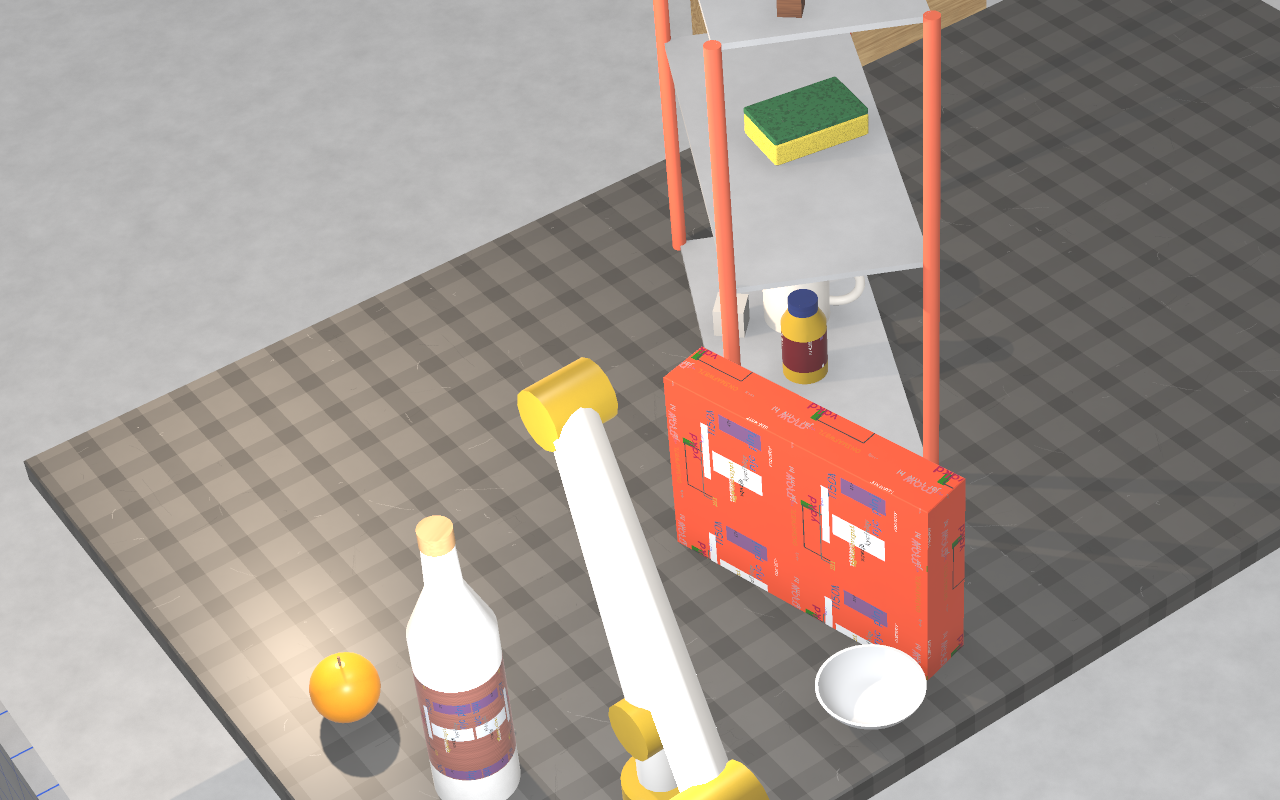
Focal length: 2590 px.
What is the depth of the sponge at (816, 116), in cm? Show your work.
Actual size ≈ 11.0 cm
Edges: (751, 139), (860, 101)
Size in pixels = √((860 − 751)² + (139 − 101)²) = 115 px
Distance from the camera = focal length × actual size ÷ size in pixels = 2590 × 11.0 ÷ 115 = 247.7 cm
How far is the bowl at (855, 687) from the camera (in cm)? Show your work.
Actual size ≈ 9.7 cm
Edges: (815, 687), (926, 687)
Size in pixels = 926 − 815 = 111 px
Distance from the camera = focal length × actual size ÷ size in pixels = 2590 × 9.7 ÷ 111 = 226.3 cm
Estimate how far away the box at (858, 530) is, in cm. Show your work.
Actual size ≈ 30.8 cm
Edges: (667, 425), (963, 589)
Size in pixels = √((963 − 667)² + (589 − 425)²) = 338 px
Distance from the camera = focal length × actual size ÷ size in pixels = 2590 × 30.8 ÷ 338 = 236.0 cm
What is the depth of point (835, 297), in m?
2.67
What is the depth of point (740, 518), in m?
2.36
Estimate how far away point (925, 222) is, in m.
2.29
